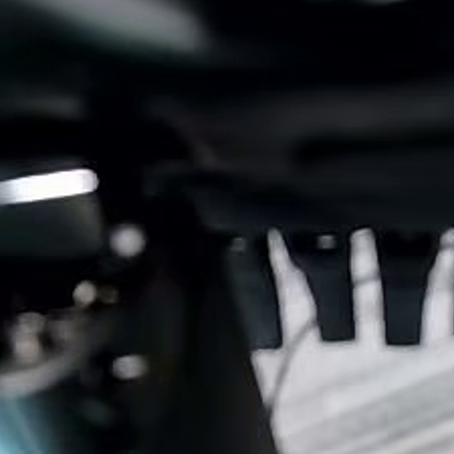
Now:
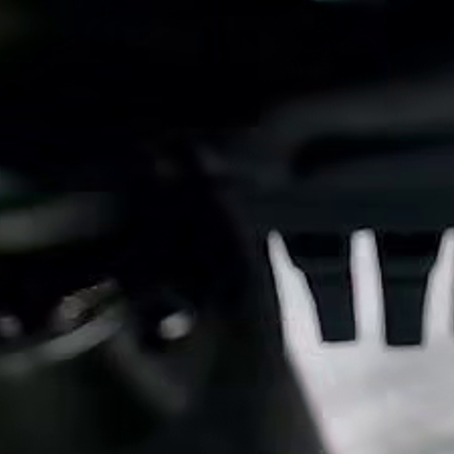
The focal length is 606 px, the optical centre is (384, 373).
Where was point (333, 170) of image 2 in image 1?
on the gripper
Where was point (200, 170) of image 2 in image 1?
on the gripper
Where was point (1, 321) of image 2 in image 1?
on the gripper
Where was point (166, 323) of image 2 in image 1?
on the gripper
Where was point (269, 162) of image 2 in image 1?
on the gripper
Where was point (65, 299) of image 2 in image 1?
on the gripper
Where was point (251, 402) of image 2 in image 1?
on the gripper
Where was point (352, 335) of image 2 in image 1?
on the gripper
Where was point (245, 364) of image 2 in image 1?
on the gripper
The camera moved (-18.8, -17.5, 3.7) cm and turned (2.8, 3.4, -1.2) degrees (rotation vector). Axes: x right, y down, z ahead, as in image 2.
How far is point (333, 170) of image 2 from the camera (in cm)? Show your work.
Match in image 1: it moves with the camera, so can't triangulate
Depth ~ 6.3 cm
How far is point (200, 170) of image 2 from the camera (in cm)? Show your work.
Match in image 1: it moves with the camera, so can't triangulate
Depth ~ 6.1 cm
